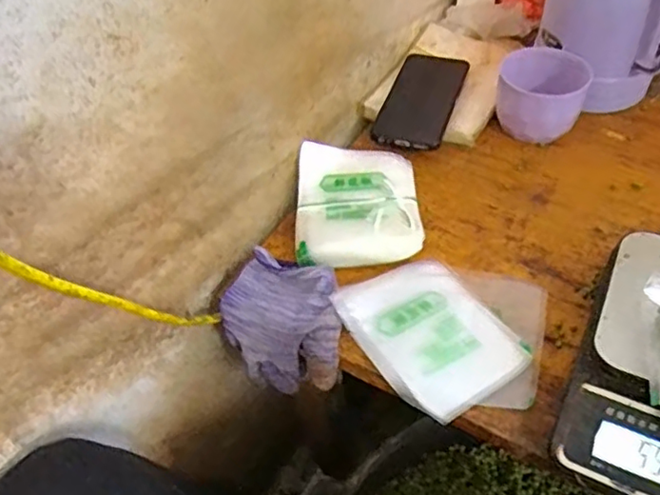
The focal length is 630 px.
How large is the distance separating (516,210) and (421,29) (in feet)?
1.087

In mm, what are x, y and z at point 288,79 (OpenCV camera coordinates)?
(-37, -151, 562)

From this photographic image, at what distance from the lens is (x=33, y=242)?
384mm

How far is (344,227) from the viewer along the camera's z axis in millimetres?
589

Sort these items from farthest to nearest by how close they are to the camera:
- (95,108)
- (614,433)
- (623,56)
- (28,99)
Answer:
(623,56) → (614,433) → (95,108) → (28,99)

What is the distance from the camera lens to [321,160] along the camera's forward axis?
0.637 metres

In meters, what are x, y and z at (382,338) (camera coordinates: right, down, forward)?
(0.043, 0.074, 0.510)

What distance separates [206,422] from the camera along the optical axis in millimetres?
642

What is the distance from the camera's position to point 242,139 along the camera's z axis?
0.544 meters

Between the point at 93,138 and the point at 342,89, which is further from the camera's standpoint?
the point at 342,89

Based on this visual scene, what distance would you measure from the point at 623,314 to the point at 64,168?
39.8 cm

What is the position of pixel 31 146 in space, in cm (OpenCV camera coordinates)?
(-17.0, -5.8, 35.6)

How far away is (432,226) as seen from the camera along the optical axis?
0.604 metres

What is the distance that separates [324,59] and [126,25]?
0.837 ft

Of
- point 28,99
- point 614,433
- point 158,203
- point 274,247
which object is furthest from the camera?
point 274,247

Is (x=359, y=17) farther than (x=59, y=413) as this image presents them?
Yes

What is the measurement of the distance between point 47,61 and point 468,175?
0.435 m

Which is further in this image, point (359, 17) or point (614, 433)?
point (359, 17)

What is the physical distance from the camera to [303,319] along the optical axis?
0.532 metres

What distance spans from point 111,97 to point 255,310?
0.228 m

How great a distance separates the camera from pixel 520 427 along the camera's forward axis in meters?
0.460

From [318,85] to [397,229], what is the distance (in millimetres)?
171

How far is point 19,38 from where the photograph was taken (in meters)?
0.323
